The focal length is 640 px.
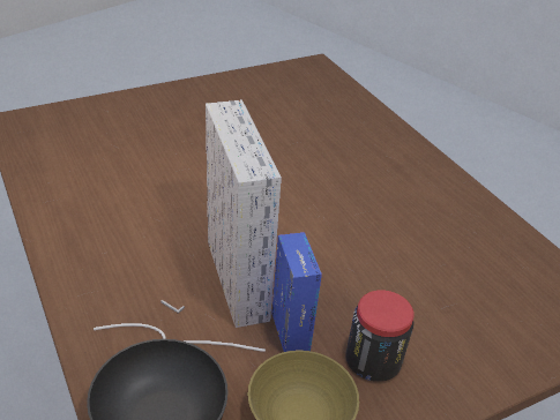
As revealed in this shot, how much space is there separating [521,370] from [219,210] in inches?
20.12

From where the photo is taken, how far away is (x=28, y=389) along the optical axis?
1.800 metres

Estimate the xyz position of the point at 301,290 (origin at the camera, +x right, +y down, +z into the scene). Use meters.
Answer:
(0.030, 0.109, 0.859)

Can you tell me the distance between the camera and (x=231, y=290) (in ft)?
3.170

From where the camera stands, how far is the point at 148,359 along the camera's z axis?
2.922 feet

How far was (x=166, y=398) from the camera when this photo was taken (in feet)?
2.848

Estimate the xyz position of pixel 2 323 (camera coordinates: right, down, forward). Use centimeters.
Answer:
(-87.7, 36.1, 198.2)

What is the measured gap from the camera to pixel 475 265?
1126mm

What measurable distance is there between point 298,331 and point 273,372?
69 mm

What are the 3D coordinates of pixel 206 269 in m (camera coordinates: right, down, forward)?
(-0.126, 0.102, 1.078)

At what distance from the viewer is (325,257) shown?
111.9 centimetres

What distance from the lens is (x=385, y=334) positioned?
851mm

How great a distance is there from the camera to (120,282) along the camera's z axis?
104.2cm

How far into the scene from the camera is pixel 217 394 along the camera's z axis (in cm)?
85.2

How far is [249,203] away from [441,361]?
38.8 centimetres
